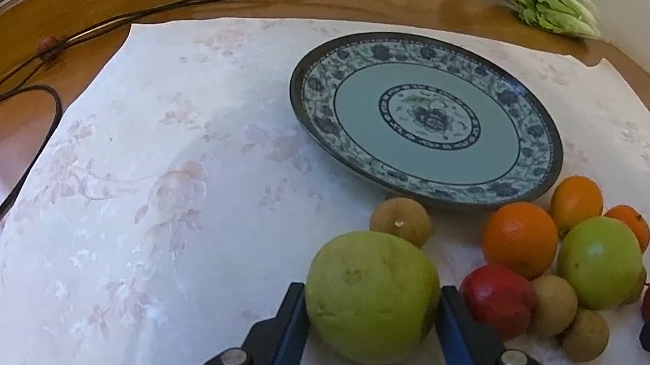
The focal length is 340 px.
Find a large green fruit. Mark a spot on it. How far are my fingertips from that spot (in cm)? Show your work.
Where the fingertips would meet: pixel (371, 297), depth ≈ 13.1 cm
Large green fruit: pixel (372, 296), depth ≈ 9.3 cm
Forward = object depth − fingertip depth = 9.3 − 13.1 = -3.8 cm
Right of the fingertips ≈ 0.0 cm
Down from the fingertips ≈ -1.0 cm
Distance = √(forward² + right² + down²) = √((-3.8)² + 0.0² + (-1.0)²) = 3.9 cm
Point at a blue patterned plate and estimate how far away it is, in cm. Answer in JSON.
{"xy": [426, 123], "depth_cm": 20.3}
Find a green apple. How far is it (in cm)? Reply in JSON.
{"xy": [600, 261], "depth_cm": 12.0}
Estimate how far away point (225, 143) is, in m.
0.171
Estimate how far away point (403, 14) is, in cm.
35.4
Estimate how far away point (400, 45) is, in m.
0.246
